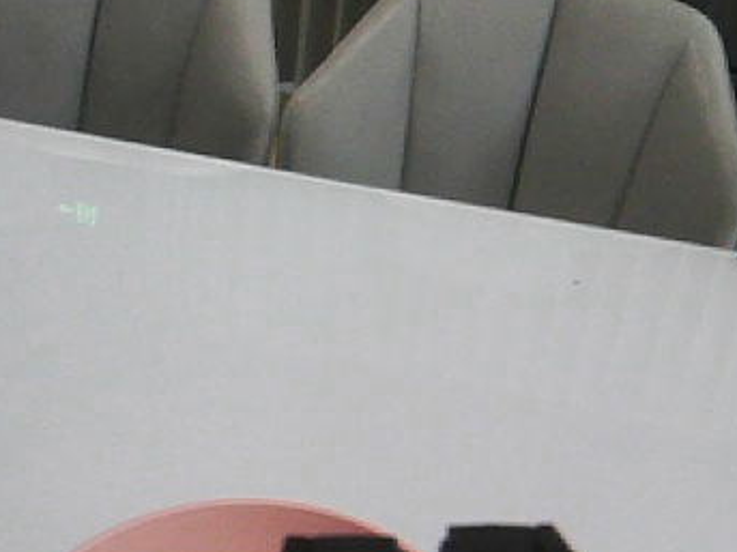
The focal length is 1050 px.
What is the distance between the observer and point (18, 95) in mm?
1169

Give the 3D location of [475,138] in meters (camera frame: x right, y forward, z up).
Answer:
(0.112, 1.099, 0.143)

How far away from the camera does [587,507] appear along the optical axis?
0.48 meters

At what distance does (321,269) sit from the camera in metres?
0.71

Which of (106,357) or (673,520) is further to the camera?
(106,357)

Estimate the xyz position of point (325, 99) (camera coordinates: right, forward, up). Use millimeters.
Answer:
(-42, 1048, 173)

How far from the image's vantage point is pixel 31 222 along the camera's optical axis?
2.395ft

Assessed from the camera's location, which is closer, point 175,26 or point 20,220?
point 20,220

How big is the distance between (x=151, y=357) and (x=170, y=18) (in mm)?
645

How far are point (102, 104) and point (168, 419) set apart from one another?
73.3 cm

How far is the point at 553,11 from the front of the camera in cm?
109.4

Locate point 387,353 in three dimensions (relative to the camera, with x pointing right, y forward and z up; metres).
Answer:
(0.011, 0.604, -0.045)

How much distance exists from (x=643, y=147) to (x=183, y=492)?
705 millimetres

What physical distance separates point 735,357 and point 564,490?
21.2cm

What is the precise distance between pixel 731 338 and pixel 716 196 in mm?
311

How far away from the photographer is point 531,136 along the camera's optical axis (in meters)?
1.10

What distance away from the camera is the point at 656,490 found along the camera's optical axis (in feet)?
1.64

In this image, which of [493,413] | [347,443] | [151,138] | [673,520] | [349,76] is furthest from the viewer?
[151,138]

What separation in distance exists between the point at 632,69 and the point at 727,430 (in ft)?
1.85

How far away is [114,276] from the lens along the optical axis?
2.173 feet

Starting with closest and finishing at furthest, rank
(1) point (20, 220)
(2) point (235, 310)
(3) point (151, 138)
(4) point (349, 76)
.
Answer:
(2) point (235, 310), (1) point (20, 220), (4) point (349, 76), (3) point (151, 138)

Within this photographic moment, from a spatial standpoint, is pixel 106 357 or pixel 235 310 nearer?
pixel 106 357

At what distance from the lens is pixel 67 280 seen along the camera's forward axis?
649mm
